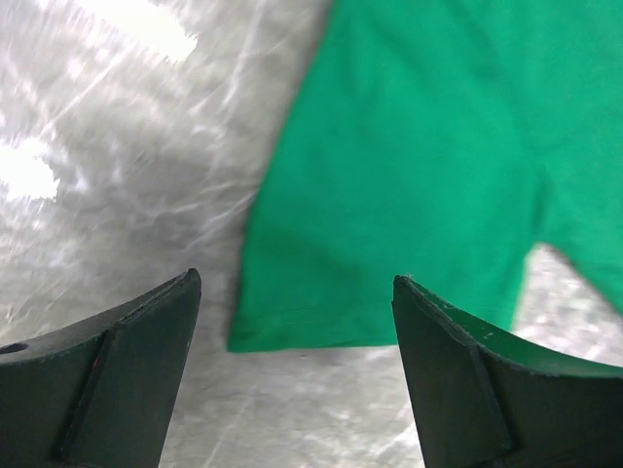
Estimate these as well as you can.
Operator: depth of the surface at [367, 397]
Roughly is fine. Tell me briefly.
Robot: The depth at the surface at [367, 397] is 22 cm.
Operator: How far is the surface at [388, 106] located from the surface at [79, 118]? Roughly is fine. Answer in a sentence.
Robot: The surface at [79, 118] lies at a distance from the surface at [388, 106] of about 12 cm.
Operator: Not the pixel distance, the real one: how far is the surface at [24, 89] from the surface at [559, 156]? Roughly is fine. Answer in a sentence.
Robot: The surface at [24, 89] and the surface at [559, 156] are 25 cm apart.
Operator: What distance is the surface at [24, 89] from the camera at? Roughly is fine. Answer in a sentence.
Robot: By my estimate, the surface at [24, 89] is 12 cm from the camera.
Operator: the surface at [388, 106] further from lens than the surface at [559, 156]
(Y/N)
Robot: N
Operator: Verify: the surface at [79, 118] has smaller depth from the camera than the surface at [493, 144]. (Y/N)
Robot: Y
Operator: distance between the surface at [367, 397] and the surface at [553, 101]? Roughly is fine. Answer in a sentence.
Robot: The surface at [367, 397] and the surface at [553, 101] are 19 cm apart.
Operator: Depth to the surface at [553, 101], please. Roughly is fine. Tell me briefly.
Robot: The depth of the surface at [553, 101] is 20 cm.
